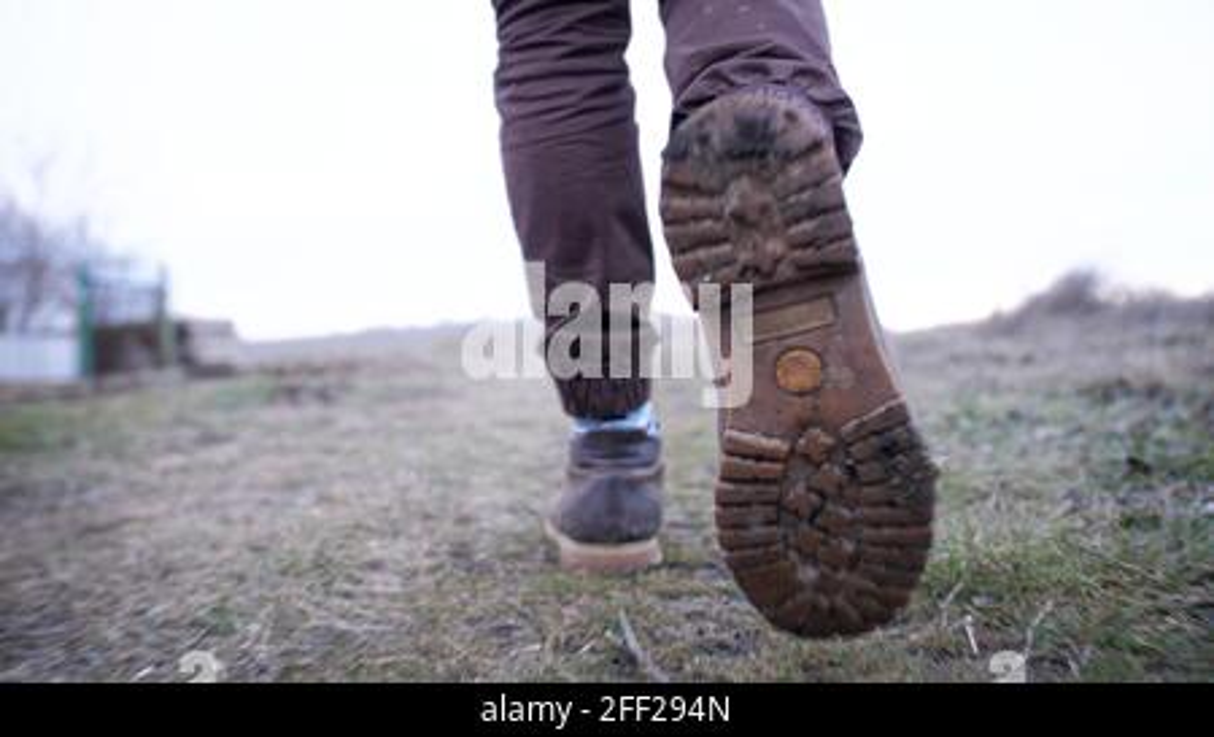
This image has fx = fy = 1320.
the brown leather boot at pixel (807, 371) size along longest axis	0.28 metres
